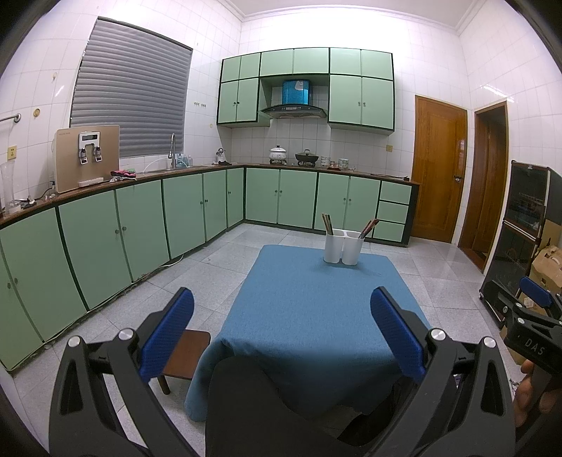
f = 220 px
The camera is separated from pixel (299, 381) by 0.44 m.
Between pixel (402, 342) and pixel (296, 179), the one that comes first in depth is pixel (402, 342).
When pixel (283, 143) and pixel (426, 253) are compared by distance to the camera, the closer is pixel (426, 253).
